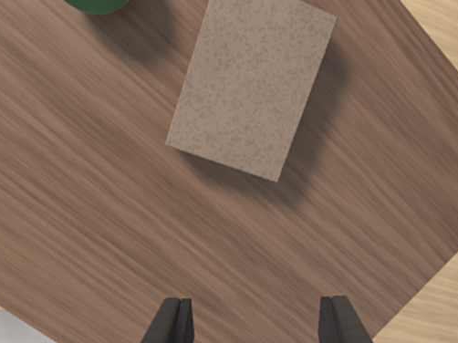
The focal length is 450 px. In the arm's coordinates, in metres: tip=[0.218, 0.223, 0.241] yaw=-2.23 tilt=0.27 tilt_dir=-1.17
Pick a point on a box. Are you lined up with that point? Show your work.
Box: at (250, 82)
Going straight down, the gripper lands at: (209, 157)
Offset right in the image ~ 0.032 m
Offset up in the image ~ 0.064 m
Image right, in the arm's axes = (cos(yaw), sin(yaw)) = (cos(-2.23), sin(-2.23)) = (-0.612, -0.790)
Image up, in the arm's axes = (-sin(yaw), cos(yaw)) = (0.790, -0.612)
Move = offset right * image right + offset up * image up = 0.032 * (-0.612, -0.790) + 0.064 * (0.790, -0.612) = (0.031, -0.064) m
New position = tip + move = (0.218, 0.223) + (0.031, -0.064) = (0.249, 0.159) m
Length of the move = sqrt(0.031**2 + (-0.064)**2) = 0.071 m
Lined up (within 0.02 m)? 0.071 >= 0.02, so no
